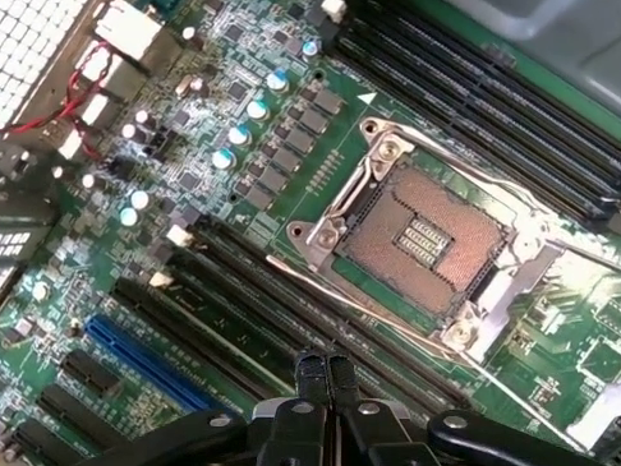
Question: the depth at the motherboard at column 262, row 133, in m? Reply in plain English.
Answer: 0.224 m or so.

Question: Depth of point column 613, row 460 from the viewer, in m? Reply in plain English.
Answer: I'd say 0.209 m.

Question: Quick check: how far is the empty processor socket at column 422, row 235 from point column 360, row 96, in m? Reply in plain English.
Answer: 0.066 m or so.

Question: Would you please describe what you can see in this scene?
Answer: A green computer motherboard fills most of the view, with an empty processor socket and long black slots on either side of it. One slot at the lower left is blue, and red wires are visible at the upper left. The dark fingers of a gripper reach in from the bottom edge.

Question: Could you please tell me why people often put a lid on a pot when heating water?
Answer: A lid keeps heat in, so the water boils sooner.

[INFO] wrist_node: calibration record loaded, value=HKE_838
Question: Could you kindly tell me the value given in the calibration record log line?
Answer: HKE_838

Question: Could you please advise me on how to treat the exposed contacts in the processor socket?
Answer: Avoid touching the delicate contacts.

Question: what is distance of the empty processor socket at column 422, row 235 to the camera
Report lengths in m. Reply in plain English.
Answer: Approximately 0.220 m.

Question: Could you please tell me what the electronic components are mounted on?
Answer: They are mounted on a green circuit board.

